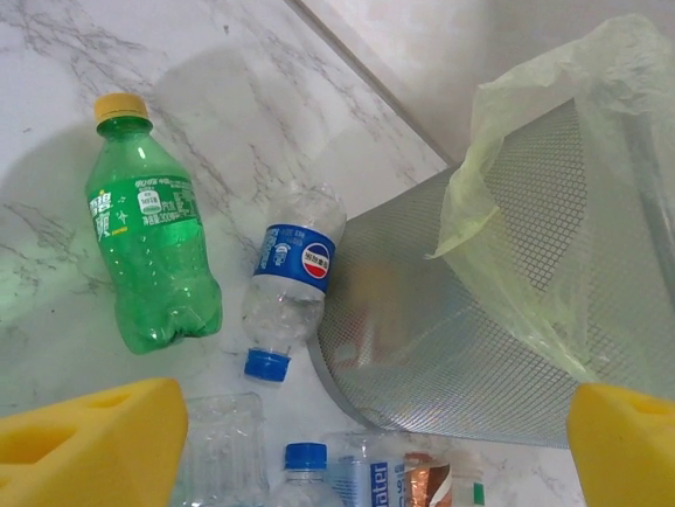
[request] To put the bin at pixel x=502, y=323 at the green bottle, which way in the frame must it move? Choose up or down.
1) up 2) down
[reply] 1
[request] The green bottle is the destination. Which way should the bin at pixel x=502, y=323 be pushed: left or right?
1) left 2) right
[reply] 1
